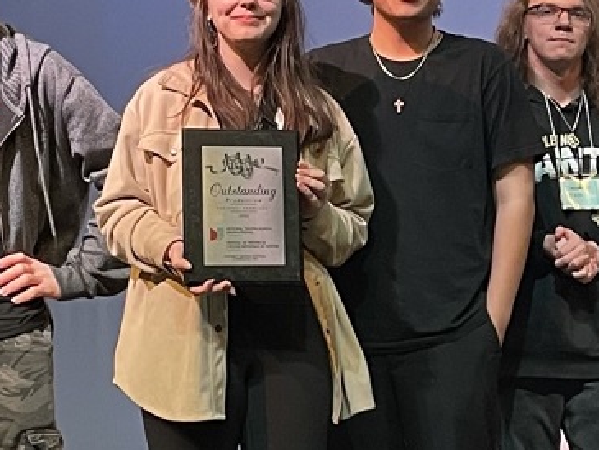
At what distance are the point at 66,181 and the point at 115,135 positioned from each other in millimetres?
122

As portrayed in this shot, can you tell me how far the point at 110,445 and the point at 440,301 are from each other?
4063 millimetres

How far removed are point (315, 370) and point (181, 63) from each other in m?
0.56

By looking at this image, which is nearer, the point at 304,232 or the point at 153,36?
the point at 304,232

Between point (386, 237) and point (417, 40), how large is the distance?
373 millimetres

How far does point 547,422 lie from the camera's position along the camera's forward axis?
297cm

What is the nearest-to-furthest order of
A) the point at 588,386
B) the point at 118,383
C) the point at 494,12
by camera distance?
the point at 118,383 → the point at 588,386 → the point at 494,12

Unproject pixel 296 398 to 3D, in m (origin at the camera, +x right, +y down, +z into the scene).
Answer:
(-0.01, 0.27, 2.44)

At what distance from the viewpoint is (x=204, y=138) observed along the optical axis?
2.37m

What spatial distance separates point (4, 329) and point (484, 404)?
839 millimetres

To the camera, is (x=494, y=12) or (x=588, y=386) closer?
(x=588, y=386)

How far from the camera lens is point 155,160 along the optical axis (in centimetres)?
250

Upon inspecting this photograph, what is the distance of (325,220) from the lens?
8.09 feet

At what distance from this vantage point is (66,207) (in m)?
2.86

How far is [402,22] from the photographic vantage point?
276 cm

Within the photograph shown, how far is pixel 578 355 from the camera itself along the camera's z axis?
2.94m

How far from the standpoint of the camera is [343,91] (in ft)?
9.01

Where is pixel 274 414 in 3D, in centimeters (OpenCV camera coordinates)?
(-4, 30, 244)

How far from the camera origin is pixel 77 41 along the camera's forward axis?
6.46 m

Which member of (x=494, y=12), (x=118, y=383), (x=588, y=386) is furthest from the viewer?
(x=494, y=12)

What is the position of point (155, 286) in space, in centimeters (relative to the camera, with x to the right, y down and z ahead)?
(-23, 10, 247)

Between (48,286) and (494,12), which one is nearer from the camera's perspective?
(48,286)

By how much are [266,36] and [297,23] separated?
0.22 ft
